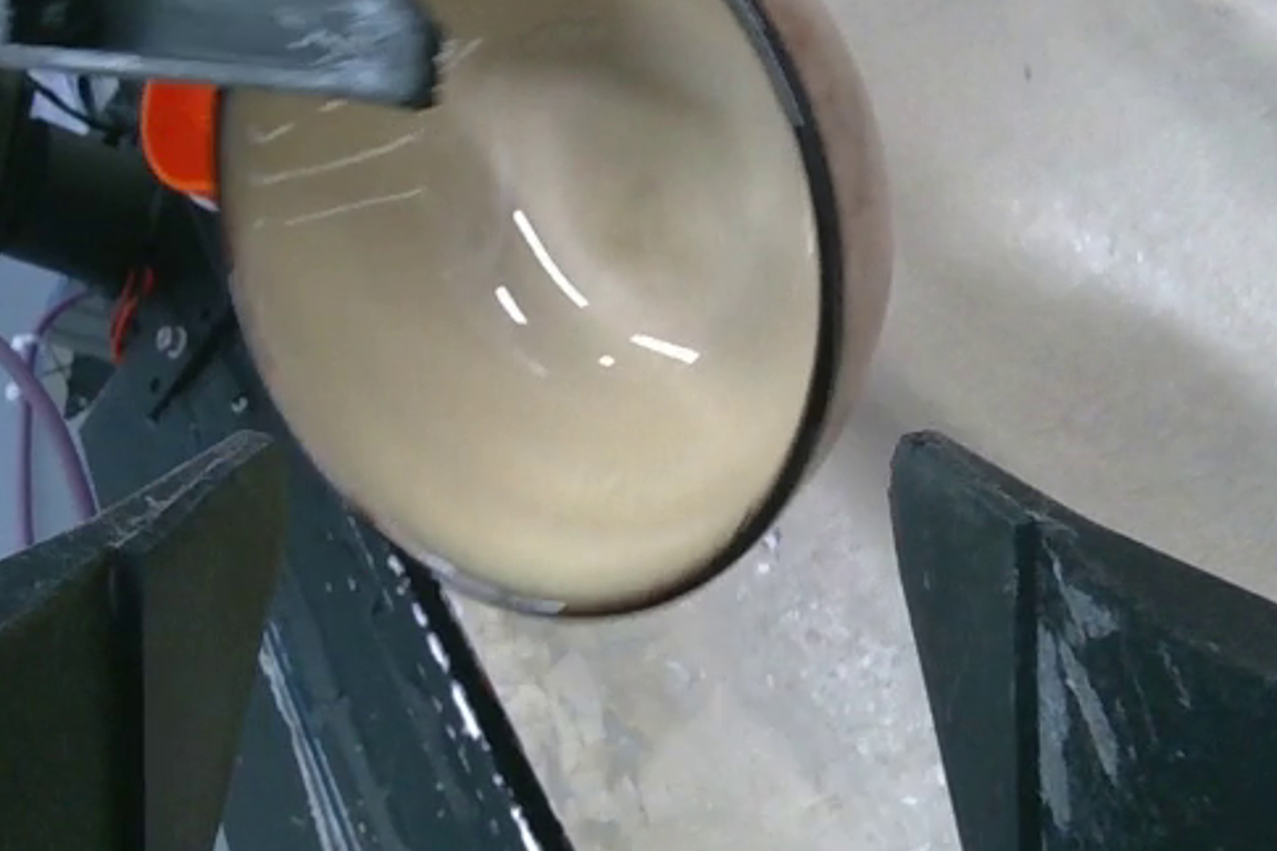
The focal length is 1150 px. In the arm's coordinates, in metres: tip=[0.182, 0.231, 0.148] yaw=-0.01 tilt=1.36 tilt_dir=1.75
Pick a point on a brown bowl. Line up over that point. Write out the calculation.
Brown bowl: at (559, 283)
Going straight down, the gripper lands at: (723, 497)
Offset right in the image ≈ -0.032 m
Offset up in the image ≈ 0.044 m
Image right, in the arm's axes = (cos(yaw), sin(yaw)) = (cos(-0.01), sin(-0.01)) = (1.000, -0.010)
Image up, in the arm's axes = (-sin(yaw), cos(yaw)) = (0.010, 1.000)
Move = offset right × image right + offset up × image up = -0.032 × (1.000, -0.010) + 0.044 × (0.010, 1.000) = (-0.032, 0.044) m
New position = tip + move = (0.182, 0.231) + (-0.032, 0.044) = (0.150, 0.275) m
Length of the move = √((-0.032)² + 0.044²) = 0.054 m
Lined up already (within 0.02 m)? 0.054 ≥ 0.02, so no
